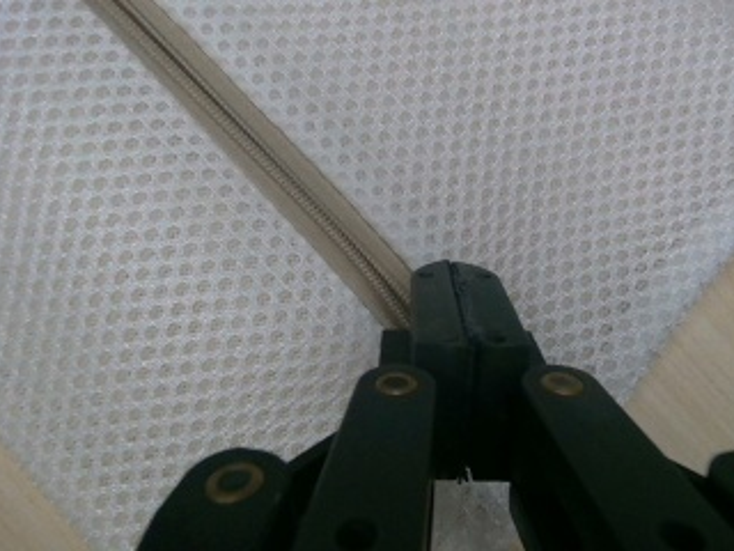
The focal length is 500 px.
Operator: From where this photo was taken, how far away is the surface at column 553, row 338 in millimeters? Answer in a sentence.
Robot: The distance between the lens and the surface at column 553, row 338 is 99 mm.
Operator: Between the surface at column 81, row 200 and the zipper near column 255, row 143, what's the distance in millimeters? Answer in a sentence.
Robot: The vector from the surface at column 81, row 200 to the zipper near column 255, row 143 has a length of 42 mm.
Operator: The surface at column 214, row 304 is how far from the surface at column 631, row 191 in millimeters? Answer in a sentence.
Robot: The real-world distance between the surface at column 631, row 191 and the surface at column 214, row 304 is approximately 101 mm.
